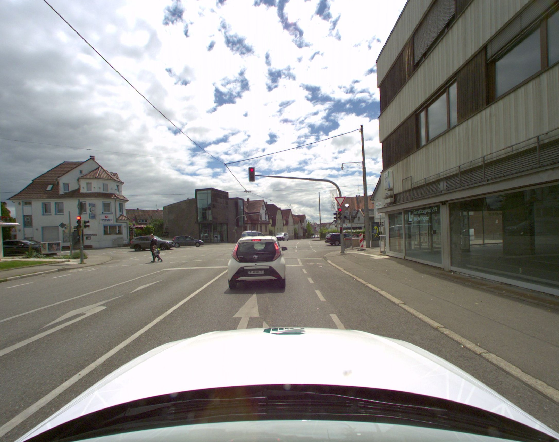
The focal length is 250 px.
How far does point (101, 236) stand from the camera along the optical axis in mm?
36885

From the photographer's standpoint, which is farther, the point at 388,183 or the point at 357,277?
the point at 388,183

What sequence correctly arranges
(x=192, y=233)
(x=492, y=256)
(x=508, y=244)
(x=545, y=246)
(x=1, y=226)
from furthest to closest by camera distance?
(x=192, y=233) → (x=1, y=226) → (x=545, y=246) → (x=508, y=244) → (x=492, y=256)

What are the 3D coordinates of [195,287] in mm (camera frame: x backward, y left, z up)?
(-7229, 2459, -1928)

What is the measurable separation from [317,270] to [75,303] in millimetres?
7766

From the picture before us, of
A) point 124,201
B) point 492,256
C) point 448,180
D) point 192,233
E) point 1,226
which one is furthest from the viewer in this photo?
point 192,233

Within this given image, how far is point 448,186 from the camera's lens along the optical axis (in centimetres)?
823

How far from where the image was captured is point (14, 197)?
35611mm

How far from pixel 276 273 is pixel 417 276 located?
4512mm

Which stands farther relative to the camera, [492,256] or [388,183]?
[388,183]

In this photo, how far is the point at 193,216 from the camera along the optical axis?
4633 cm

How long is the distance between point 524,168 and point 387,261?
21.6 ft

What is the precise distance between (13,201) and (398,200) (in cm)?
4889

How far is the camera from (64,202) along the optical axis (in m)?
36.3

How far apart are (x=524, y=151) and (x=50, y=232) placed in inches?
1937

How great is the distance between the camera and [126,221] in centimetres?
3914

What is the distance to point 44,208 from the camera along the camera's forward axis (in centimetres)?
3638

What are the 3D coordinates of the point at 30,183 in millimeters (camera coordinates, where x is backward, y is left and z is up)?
(-37076, 36460, 5306)

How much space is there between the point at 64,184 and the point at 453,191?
47.4 meters

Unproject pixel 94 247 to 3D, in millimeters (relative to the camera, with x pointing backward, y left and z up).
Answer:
(-36369, 26932, -3902)

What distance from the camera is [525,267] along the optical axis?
7319 millimetres

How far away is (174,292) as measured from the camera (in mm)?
6750
